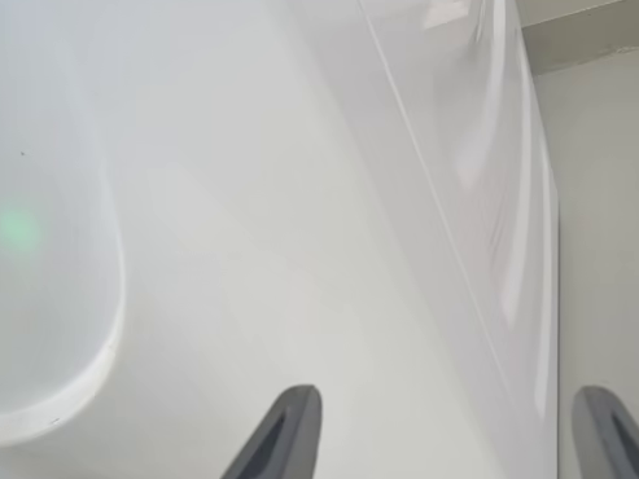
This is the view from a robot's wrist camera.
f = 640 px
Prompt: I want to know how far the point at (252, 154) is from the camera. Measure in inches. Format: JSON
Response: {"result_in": 7.5}

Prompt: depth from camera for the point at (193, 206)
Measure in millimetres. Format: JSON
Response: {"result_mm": 210}

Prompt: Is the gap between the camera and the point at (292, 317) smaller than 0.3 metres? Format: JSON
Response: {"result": true}

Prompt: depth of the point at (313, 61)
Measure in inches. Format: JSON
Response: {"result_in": 6.7}

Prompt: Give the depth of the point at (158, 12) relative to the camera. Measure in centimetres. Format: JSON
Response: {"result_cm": 17.0}

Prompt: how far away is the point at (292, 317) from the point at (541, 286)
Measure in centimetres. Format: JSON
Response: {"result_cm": 27.7}

